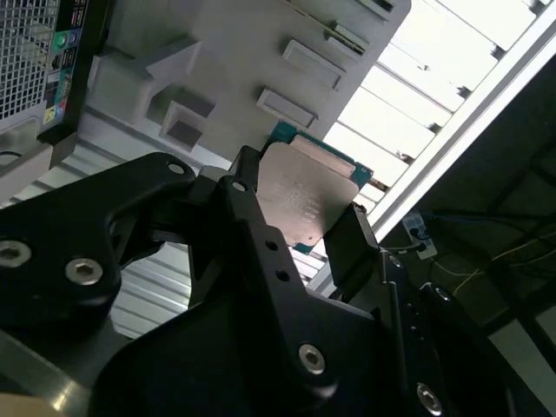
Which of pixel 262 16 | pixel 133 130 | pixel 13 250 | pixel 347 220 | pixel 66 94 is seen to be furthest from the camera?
pixel 133 130

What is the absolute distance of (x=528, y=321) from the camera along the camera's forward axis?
1.22m

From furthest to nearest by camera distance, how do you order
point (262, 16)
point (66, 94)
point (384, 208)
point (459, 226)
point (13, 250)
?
point (459, 226), point (384, 208), point (66, 94), point (262, 16), point (13, 250)

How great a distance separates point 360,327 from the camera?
0.09m

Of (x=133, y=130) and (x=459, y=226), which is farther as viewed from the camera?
(x=459, y=226)

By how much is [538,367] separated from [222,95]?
5.838 ft

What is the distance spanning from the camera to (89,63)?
1.010 ft

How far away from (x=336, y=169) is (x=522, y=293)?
1797 millimetres

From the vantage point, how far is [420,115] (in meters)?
0.33

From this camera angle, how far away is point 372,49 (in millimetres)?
296

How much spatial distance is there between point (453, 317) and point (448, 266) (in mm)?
1546

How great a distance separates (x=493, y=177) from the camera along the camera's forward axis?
1224 millimetres

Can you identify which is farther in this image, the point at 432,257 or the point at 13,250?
the point at 432,257

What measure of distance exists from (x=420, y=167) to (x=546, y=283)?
5.114ft

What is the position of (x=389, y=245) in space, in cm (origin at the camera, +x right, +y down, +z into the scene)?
(46.9, 16.1, 142.7)

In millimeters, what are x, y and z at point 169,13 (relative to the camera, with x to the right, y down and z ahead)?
(-92, -166, 292)

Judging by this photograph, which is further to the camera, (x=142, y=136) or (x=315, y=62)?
(x=142, y=136)

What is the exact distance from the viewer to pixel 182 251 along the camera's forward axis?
1.448 feet

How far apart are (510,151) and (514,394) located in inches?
52.90

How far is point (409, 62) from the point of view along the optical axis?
30.9 centimetres

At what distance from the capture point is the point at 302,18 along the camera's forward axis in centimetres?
28.8

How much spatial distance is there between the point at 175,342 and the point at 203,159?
32.4 centimetres

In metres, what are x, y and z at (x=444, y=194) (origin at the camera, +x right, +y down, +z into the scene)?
(0.623, -0.047, 1.270)
